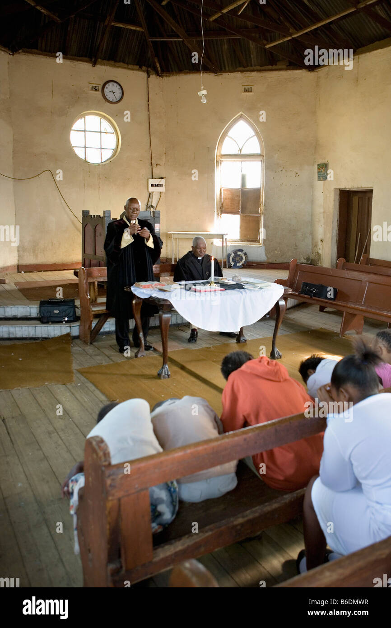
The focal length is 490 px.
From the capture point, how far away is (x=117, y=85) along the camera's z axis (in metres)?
10.9

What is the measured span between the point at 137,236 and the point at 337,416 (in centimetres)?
459

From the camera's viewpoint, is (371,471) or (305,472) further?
(305,472)

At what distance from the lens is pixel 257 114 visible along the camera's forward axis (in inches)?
437

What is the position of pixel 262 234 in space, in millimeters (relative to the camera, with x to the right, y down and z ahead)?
(1568, -1853, 11516)

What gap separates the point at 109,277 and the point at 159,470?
4.46 metres

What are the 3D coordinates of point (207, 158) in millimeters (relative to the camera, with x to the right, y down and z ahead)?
(277, -3597, 11422)

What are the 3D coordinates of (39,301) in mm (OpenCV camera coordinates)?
(-2269, -180, 7145)

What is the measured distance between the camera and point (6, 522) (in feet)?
9.19

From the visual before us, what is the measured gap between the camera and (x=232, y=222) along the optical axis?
11758 mm

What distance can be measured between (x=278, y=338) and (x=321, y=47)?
685 centimetres

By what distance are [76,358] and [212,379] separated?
67.9 inches

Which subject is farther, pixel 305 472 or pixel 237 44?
pixel 237 44

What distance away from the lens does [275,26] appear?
918cm

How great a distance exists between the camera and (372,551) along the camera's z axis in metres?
1.56

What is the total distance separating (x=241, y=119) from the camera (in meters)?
11.3

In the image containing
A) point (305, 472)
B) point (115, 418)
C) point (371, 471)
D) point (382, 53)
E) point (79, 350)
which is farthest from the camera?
point (382, 53)

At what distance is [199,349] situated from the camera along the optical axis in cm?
619

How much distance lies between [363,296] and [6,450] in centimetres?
471

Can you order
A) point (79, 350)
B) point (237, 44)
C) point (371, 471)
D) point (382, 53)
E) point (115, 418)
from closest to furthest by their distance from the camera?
point (371, 471), point (115, 418), point (79, 350), point (382, 53), point (237, 44)

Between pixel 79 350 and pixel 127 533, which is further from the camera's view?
pixel 79 350

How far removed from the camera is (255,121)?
11148mm

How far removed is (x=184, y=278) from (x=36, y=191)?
534cm
